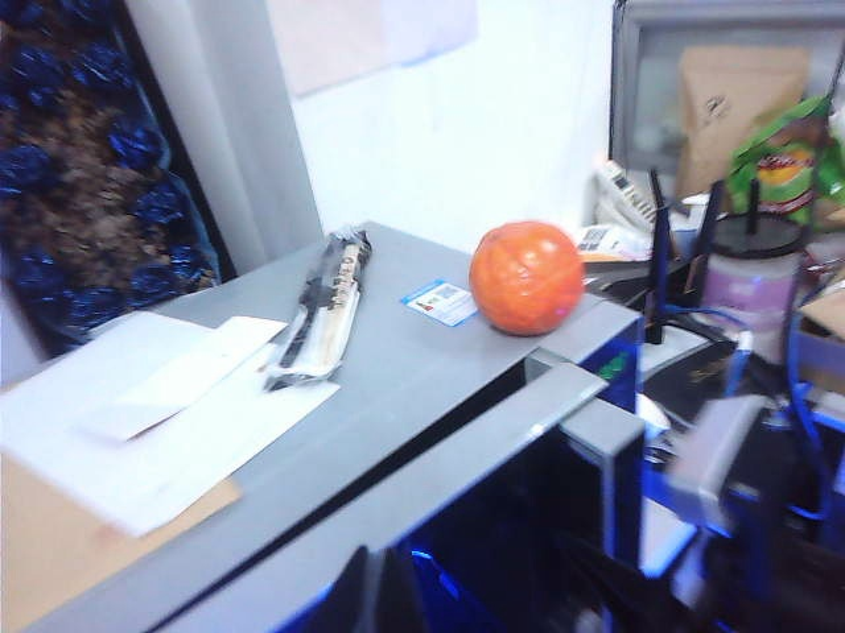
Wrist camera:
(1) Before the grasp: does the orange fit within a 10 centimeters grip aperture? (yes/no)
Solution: yes
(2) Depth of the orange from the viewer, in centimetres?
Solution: approximately 36.7 centimeters
